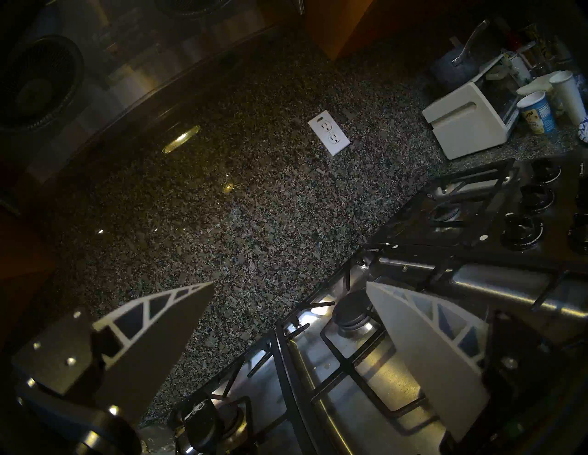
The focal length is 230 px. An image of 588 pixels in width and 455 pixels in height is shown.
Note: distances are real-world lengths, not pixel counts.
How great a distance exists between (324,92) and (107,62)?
51.5cm

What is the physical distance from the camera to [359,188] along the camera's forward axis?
60.3cm

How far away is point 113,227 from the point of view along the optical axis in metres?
0.470

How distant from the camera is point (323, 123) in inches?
22.93

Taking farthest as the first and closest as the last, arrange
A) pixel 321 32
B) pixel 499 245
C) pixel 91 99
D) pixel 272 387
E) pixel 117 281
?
pixel 321 32
pixel 117 281
pixel 91 99
pixel 272 387
pixel 499 245

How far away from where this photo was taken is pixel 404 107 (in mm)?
641

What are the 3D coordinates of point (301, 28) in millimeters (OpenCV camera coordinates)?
(33, -570, 567)

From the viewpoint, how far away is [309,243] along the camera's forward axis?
0.571 metres

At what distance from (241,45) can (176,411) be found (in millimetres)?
869

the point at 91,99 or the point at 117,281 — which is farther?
the point at 117,281

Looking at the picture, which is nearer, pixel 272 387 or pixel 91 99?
pixel 272 387

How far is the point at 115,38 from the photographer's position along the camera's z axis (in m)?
0.302

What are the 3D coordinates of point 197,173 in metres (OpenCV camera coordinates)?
(-0.218, -0.124, 0.514)

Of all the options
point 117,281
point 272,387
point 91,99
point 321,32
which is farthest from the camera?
point 321,32

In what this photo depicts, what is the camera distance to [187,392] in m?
0.497

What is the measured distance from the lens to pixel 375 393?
203 mm

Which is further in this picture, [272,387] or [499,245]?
[272,387]

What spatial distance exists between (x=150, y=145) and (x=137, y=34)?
0.240 meters

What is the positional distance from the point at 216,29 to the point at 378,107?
0.475 m

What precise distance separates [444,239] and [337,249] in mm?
271

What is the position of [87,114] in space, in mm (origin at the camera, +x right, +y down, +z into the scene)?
(-431, -237, 384)

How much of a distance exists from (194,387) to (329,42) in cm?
97.2

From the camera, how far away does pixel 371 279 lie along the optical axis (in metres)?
0.416
